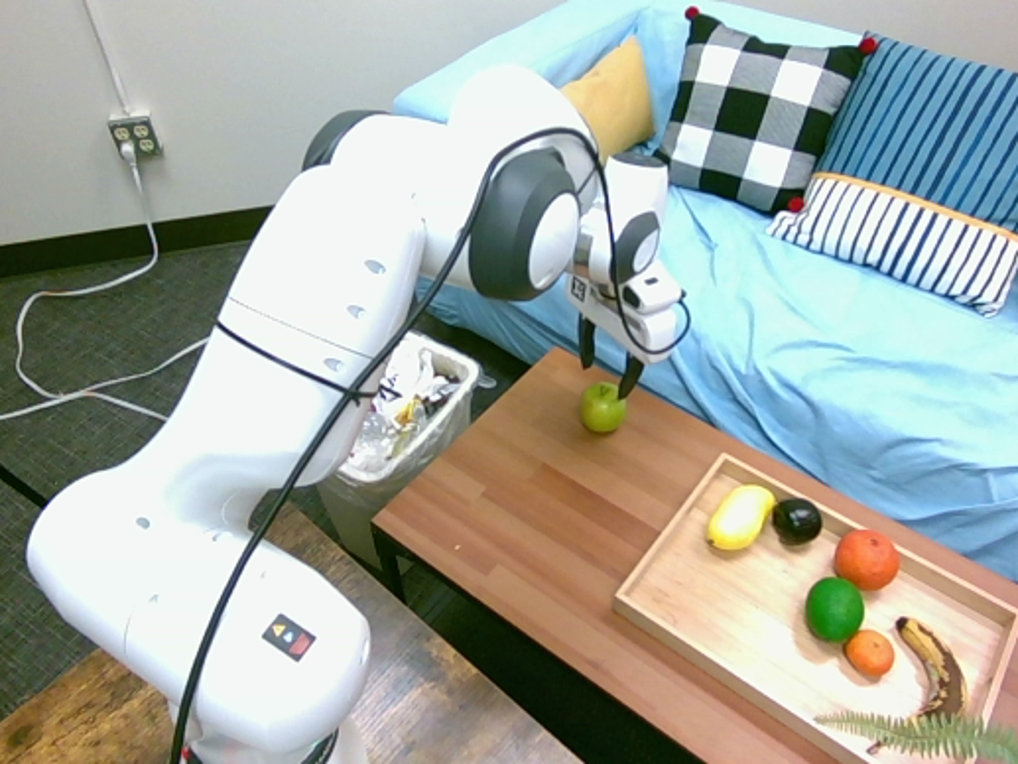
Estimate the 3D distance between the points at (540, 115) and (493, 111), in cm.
3.6
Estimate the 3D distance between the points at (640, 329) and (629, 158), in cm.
22.2
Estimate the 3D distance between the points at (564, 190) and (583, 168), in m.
0.14
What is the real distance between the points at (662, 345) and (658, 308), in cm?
5.5
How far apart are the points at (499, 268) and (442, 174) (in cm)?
7.6
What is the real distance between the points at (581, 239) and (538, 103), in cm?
31.7
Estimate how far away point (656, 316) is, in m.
1.00
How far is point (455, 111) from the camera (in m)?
0.62
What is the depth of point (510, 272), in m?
0.53
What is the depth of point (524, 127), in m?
0.59
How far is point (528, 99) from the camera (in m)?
0.59
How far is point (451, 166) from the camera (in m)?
0.53
